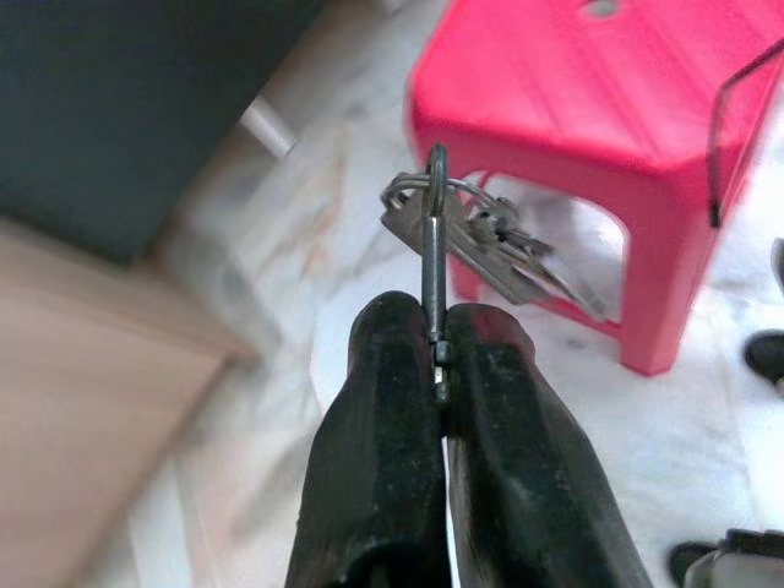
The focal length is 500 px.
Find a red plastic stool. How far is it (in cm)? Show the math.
Position in the image: (583, 98)
Edges: (409, 89), (708, 185)
Apparent span = sqrt((708 - 409)^2 + (185 - 89)^2) = 314 px
Physical span: about 24.2 cm
Depth = focal length * physical span / apparent span = 500 * 24.2 / 314 = 38.5 cm
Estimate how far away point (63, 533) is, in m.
0.76
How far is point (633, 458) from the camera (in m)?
0.64
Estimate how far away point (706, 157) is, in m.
0.31
